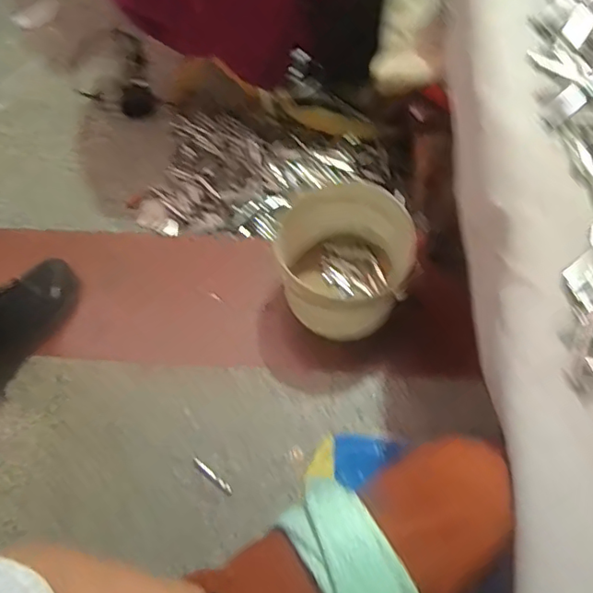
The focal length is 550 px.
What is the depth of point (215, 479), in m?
0.91
